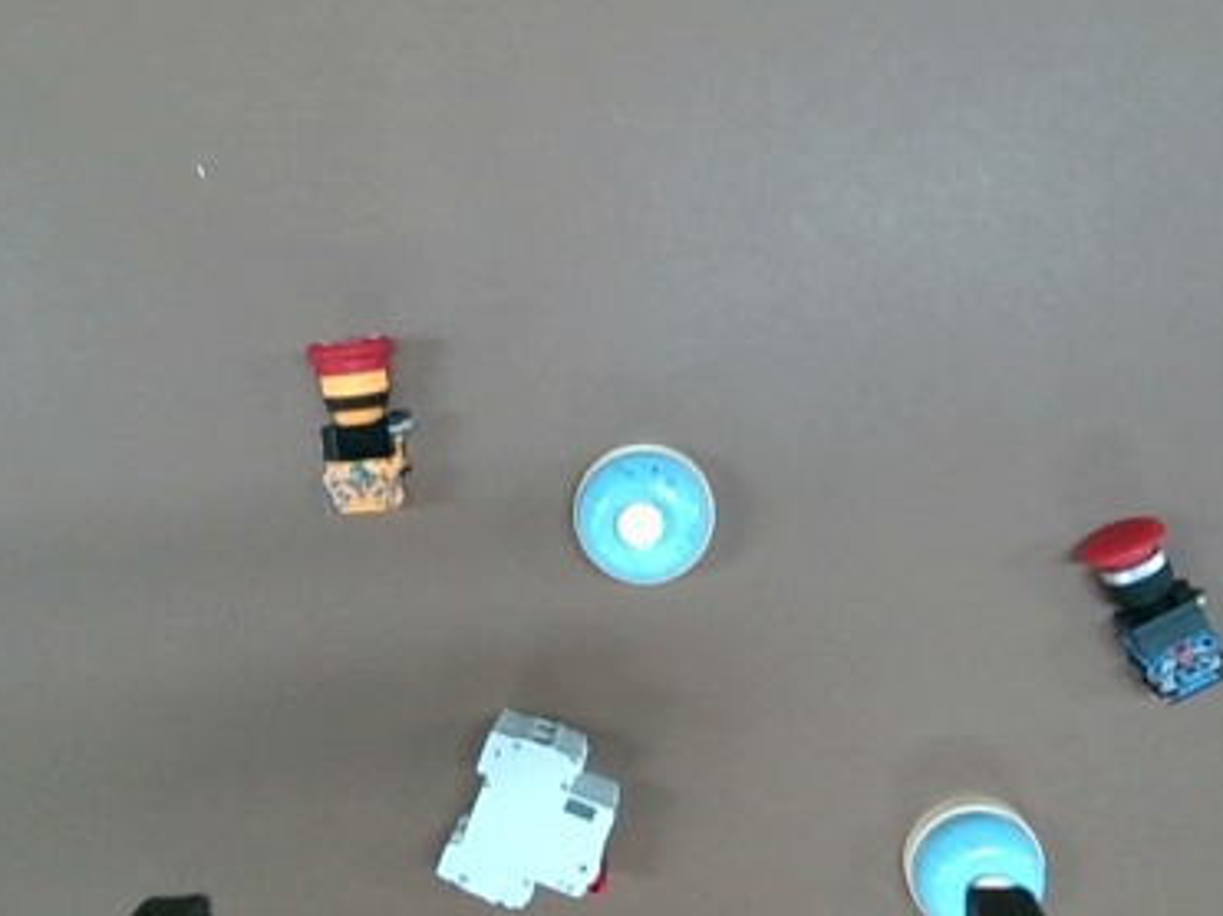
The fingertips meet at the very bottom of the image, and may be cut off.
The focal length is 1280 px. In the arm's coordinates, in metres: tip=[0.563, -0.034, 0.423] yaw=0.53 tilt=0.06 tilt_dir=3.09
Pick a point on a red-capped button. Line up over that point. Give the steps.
Red-capped button: pixel (1132, 542)
Where the gripper would land: (684, 509)
Offset right in the picture ≈ 0.197 m
Offset up in the picture ≈ -0.017 m
Picture right, in the arm's axes = (cos(yaw), sin(yaw)) = (cos(0.53), sin(0.53)) = (0.863, 0.506)
Picture up, in the arm's axes = (-sin(yaw), cos(yaw)) = (-0.506, 0.863)
Move = offset right * picture right + offset up * picture up = 0.197 * (0.863, 0.506) + (-0.017) * (-0.506, 0.863) = (0.179, 0.085) m
Goal = tip + move = (0.563, -0.034) + (0.179, 0.085) = (0.742, 0.051) m
Distance to move = sqrt(0.179^2 + 0.085^2) = 0.198 m
Lined up before moving (within 0.02 m)? 0.198 >= 0.02, so no
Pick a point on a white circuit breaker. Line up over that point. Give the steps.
White circuit breaker: pixel (538, 825)
Where the gripper would land: (684, 509)
Offset right in the picture ≈ -0.067 m
Offset up in the picture ≈ -0.142 m
Picture right, in the arm's axes = (cos(yaw), sin(yaw)) = (cos(0.53), sin(0.53)) = (0.863, 0.506)
Picture up, in the arm's axes = (-sin(yaw), cos(yaw)) = (-0.506, 0.863)
Move = offset right * picture right + offset up * picture up = -0.067 * (0.863, 0.506) + (-0.142) * (-0.506, 0.863) = (0.014, -0.156) m
Goal = tip + move = (0.563, -0.034) + (0.014, -0.156) = (0.577, -0.190) m
Distance to move = sqrt(0.014^2 + (-0.156)^2) = 0.157 m
Lined up before moving (within 0.02 m)? 0.157 >= 0.02, so no
